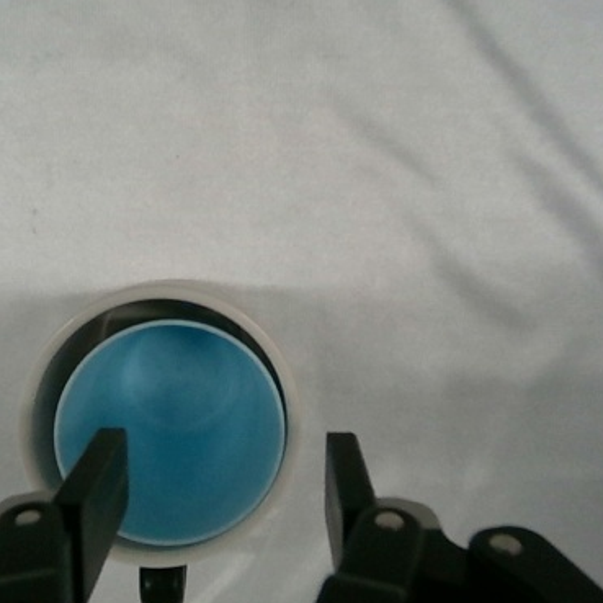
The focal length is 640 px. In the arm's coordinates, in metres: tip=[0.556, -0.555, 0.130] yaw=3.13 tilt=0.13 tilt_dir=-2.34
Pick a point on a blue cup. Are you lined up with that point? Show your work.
Blue cup: at (169, 437)
Spot straight below the gripper: (220, 402)
Gap right in the picture ≈ -0.020 m
Gap up in the picture ≈ -0.011 m
Picture right, in the arm's axes = (cos(yaw), sin(yaw)) = (cos(3.13), sin(3.13)) = (-1.000, 0.012)
Picture up, in the arm's axes = (-sin(yaw), cos(yaw)) = (-0.012, -1.000)
Move = gap right × picture right + gap up × picture up = -0.020 × (-1.000, 0.012) + (-0.011) × (-0.012, -1.000) = (0.020, 0.011) m
New position = tip + move = (0.556, -0.555) + (0.020, 0.011) = (0.576, -0.544) m
Distance to move = √(0.020² + 0.011²) = 0.023 m
Lined up (within 0.02 m)? 0.023 ≥ 0.02, so no
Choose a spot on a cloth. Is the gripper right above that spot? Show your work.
Cloth: at (391, 87)
Spot straight below the gripper: (220, 402)
Gap right in the picture ≈ 0.083 m
Gap up in the picture ≈ 0.135 m
Picture right, in the arm's axes = (cos(yaw), sin(yaw)) = (cos(3.13), sin(3.13)) = (-1.000, 0.012)
Picture up, in the arm's axes = (-sin(yaw), cos(yaw)) = (-0.012, -1.000)
Move = gap right × picture right + gap up × picture up = 0.083 × (-1.000, 0.012) + 0.135 × (-0.012, -1.000) = (-0.085, -0.134) m
New position = tip + move = (0.556, -0.555) + (-0.085, -0.134) = (0.471, -0.689) m
Distance to move = √((-0.085)² + (-0.134)²) = 0.159 m
Lined up (within 0.02 m)? 0.159 ≥ 0.02, so no
